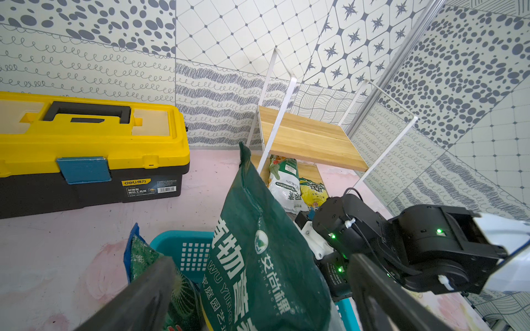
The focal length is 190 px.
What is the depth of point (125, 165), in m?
0.360
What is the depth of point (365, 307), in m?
0.084
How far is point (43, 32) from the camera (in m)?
0.381
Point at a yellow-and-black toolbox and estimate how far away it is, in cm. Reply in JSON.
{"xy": [87, 152], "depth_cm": 32.8}
